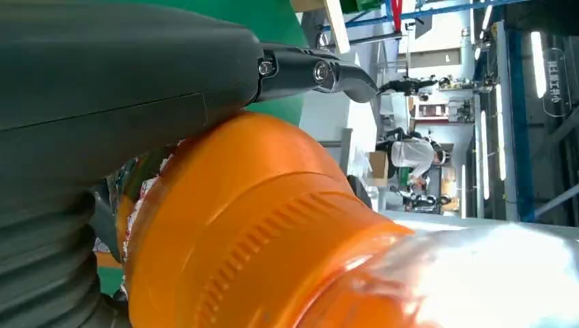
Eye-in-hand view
1. Camera-to-surface at (x=292, y=118) range (inches)?
Approx. 33.7 inches
